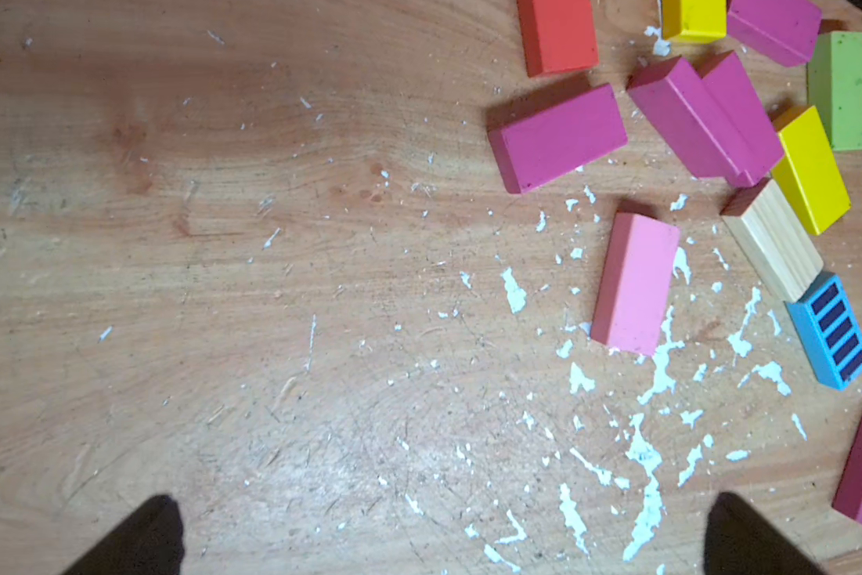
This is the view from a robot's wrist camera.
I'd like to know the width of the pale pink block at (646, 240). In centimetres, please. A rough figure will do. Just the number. 3
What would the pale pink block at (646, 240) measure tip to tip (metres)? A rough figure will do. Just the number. 0.06
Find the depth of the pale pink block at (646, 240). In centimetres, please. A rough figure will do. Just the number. 25
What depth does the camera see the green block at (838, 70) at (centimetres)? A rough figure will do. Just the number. 28
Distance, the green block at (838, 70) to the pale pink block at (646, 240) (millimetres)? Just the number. 150
